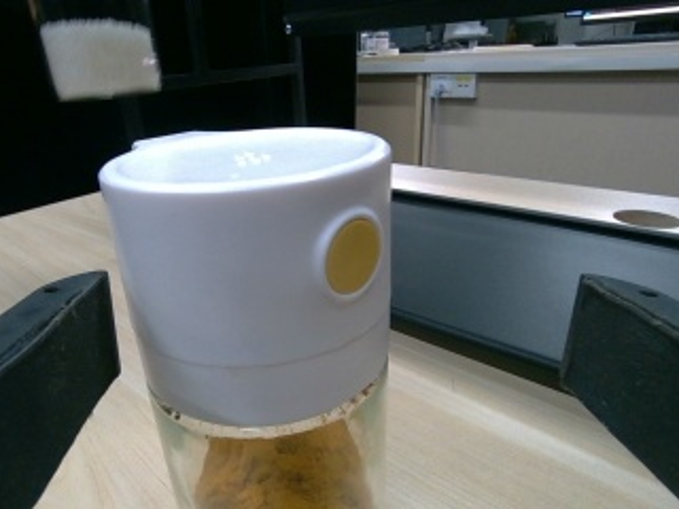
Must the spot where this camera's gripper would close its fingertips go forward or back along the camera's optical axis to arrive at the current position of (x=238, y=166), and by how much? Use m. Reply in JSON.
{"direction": "back", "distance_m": 0.029}

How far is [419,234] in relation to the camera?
0.42 meters

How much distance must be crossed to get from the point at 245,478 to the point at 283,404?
21 mm

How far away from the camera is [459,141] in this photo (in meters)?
1.76

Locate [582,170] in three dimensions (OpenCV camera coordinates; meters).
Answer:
(0.779, -0.271, 1.570)

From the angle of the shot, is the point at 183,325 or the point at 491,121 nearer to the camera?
the point at 183,325

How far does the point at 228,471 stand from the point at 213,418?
0.045 ft

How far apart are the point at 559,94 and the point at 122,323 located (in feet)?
5.20

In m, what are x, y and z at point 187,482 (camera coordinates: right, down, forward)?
(-0.035, 0.053, 0.103)

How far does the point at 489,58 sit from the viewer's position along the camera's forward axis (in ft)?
5.23

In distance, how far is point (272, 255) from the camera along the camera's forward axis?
0.07 m

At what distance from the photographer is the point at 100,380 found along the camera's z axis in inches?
3.34

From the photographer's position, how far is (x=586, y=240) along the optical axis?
400 mm

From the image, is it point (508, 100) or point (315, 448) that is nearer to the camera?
point (315, 448)

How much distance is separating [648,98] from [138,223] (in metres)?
1.68

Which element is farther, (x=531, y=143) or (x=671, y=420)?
(x=531, y=143)

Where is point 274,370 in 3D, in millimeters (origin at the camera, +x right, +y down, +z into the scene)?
(-12, 21, 84)

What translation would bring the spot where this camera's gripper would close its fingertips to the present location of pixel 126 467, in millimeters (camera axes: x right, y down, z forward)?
(-90, 86, 78)

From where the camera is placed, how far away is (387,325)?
0.10 metres

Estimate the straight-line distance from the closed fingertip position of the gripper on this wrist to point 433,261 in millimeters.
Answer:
266

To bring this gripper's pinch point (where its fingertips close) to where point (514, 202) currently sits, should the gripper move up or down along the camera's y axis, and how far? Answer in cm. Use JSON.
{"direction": "up", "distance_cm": 6.2}

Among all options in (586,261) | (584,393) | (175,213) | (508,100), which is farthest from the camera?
(508,100)

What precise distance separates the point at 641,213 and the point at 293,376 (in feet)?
1.60

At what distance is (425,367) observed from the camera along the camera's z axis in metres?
0.25

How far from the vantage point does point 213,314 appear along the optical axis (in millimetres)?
79

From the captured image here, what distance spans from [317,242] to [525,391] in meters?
0.20

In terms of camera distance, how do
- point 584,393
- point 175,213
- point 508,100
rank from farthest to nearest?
point 508,100 → point 584,393 → point 175,213
